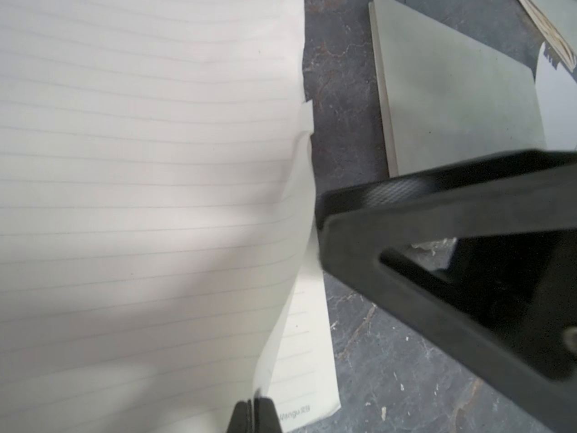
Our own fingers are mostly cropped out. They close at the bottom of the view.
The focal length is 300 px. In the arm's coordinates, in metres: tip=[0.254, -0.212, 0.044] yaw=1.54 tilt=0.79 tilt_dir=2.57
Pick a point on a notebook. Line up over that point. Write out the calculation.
Notebook: pixel (63, 287)
Going straight down, the gripper lands at: (212, 395)
Offset right in the image ≈ -0.055 m
Offset up in the image ≈ 0.039 m
Image right, in the arm's axes = (cos(yaw), sin(yaw)) = (cos(1.54), sin(1.54)) = (0.031, 1.000)
Image up, in the arm's axes = (-sin(yaw), cos(yaw)) = (-1.000, 0.031)
Move = offset right * image right + offset up * image up = -0.055 * (0.031, 1.000) + 0.039 * (-1.000, 0.031) = (-0.041, -0.054) m
New position = tip + move = (0.254, -0.212) + (-0.041, -0.054) = (0.213, -0.266) m
Length of the move = sqrt((-0.041)^2 + (-0.054)^2) = 0.068 m
Lined up already (within 0.02 m)? 0.068 >= 0.02, so no
